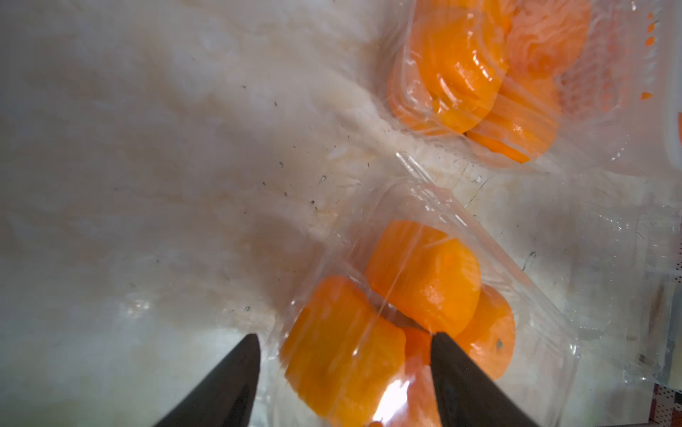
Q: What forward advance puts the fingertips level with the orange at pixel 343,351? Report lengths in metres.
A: 0.015 metres
